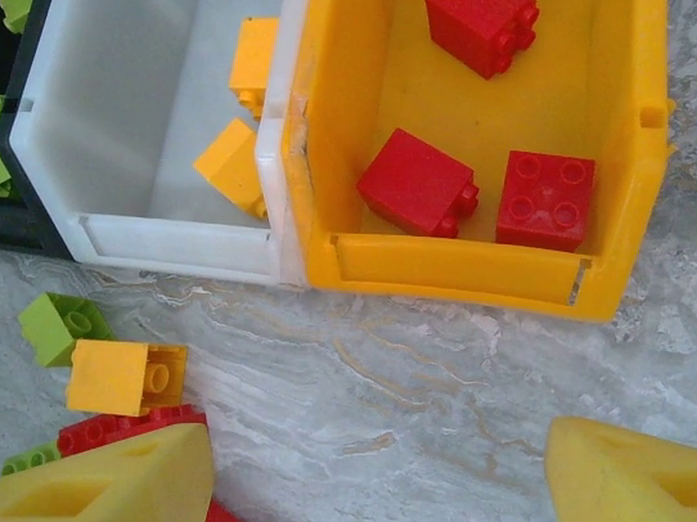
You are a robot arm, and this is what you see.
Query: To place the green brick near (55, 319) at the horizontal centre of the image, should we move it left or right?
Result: Right.
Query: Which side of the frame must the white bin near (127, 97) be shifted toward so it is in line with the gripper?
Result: Right.
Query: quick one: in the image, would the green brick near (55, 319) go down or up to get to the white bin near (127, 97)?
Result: Up.
